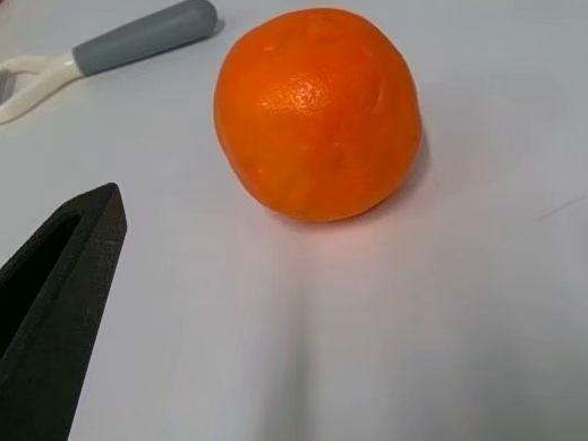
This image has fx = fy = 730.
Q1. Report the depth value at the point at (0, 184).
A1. Looks like 13.9 in.

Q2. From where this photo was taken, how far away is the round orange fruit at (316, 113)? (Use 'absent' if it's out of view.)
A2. Somewhere near 9.2 in.

